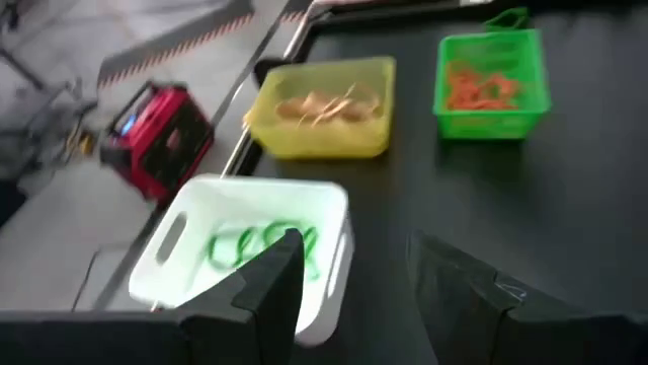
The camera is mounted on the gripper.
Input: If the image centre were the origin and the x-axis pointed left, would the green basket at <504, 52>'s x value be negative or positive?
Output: negative
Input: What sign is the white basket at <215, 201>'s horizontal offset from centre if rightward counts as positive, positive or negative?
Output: negative
